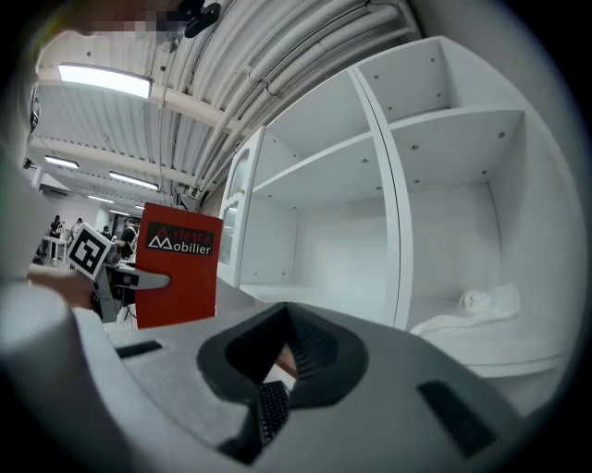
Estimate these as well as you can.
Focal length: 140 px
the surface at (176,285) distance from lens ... 0.221 m
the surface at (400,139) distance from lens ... 0.175 m
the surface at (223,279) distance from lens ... 0.468 m
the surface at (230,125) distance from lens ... 1.186 m
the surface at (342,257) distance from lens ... 0.440 m
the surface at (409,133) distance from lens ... 0.159 m
